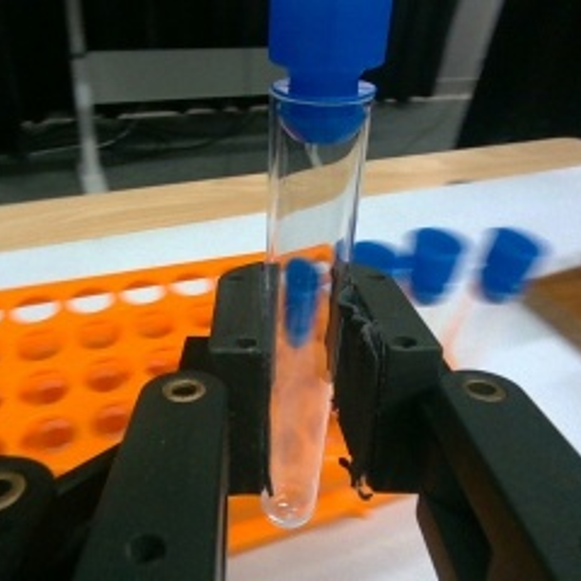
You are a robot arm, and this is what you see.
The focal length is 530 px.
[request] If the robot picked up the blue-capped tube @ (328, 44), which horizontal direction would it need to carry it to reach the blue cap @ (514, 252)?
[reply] right
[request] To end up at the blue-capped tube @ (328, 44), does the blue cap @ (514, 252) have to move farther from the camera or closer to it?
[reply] closer
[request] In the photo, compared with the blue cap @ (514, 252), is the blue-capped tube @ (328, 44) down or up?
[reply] up
